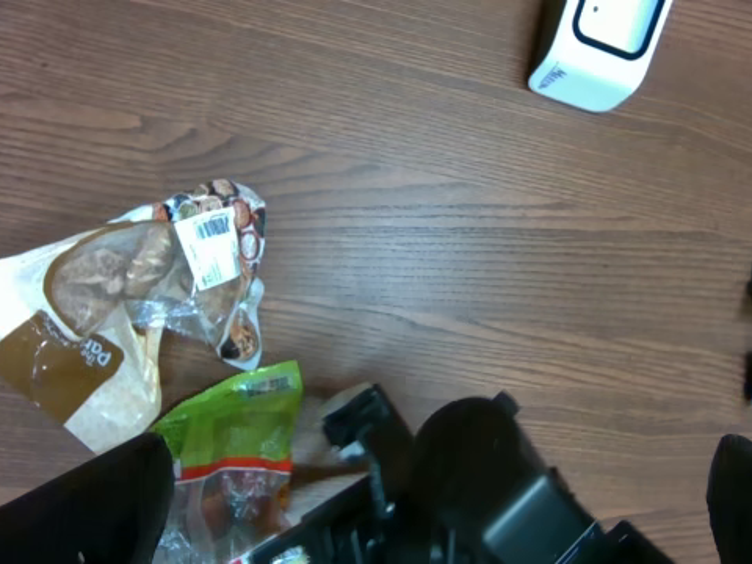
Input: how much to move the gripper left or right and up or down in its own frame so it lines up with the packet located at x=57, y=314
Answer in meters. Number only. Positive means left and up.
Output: [0.250, -0.093]
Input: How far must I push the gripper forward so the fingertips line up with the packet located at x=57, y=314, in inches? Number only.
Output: 8.7
